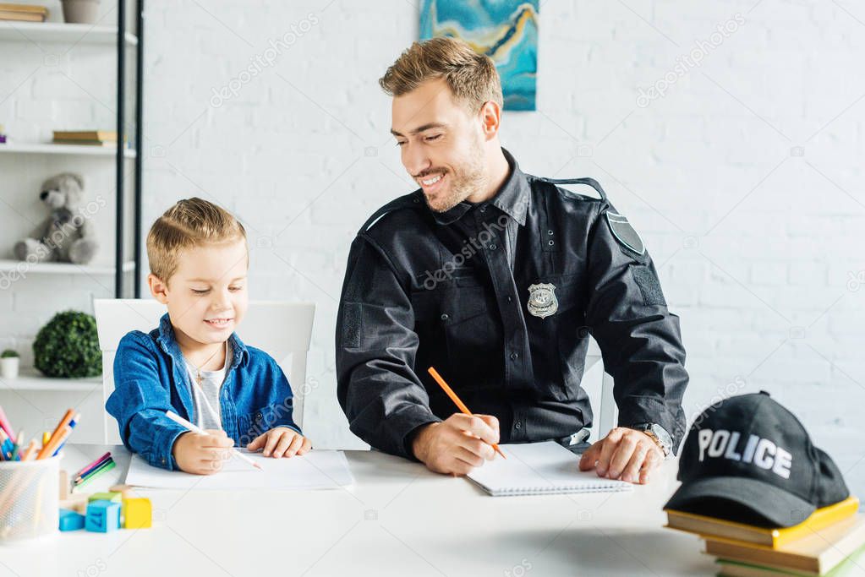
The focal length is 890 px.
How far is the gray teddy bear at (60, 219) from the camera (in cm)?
266.2
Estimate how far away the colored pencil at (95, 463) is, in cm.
111.1
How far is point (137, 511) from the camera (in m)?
0.907
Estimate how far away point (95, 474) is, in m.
1.115
